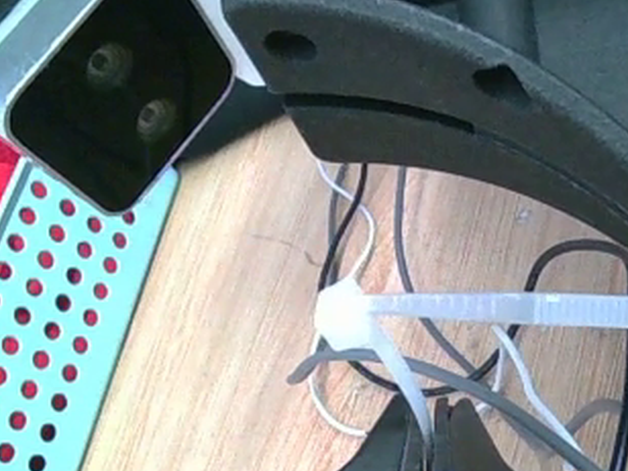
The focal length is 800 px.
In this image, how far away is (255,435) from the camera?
0.305m

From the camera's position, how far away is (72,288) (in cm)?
40.1

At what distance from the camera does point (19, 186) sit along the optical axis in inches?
15.41

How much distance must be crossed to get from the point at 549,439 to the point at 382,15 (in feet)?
0.460

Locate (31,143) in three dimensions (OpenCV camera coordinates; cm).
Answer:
(-4.2, -1.3, 13.1)

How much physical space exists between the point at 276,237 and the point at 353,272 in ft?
0.213

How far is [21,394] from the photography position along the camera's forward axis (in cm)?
36.9

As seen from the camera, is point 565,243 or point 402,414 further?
point 565,243

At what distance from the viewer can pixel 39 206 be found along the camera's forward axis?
15.69 inches

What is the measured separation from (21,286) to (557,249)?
0.249 metres

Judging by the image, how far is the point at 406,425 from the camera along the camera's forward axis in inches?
4.79

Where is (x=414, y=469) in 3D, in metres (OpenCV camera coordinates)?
(0.013, 0.030, 0.101)

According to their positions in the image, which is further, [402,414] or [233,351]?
[233,351]

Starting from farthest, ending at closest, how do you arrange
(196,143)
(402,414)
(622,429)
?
(196,143)
(622,429)
(402,414)

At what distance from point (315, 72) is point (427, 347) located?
0.518 feet

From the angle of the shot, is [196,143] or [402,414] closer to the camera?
[402,414]

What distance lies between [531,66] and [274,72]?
42 millimetres

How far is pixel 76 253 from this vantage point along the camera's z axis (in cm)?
40.7

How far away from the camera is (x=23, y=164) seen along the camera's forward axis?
395 mm

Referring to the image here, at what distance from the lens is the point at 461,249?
0.277 meters

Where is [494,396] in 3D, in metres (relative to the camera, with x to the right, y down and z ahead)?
(0.053, 0.047, 0.227)

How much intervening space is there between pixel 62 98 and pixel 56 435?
0.924ft

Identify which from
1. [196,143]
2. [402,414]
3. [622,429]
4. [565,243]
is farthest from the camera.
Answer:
[196,143]
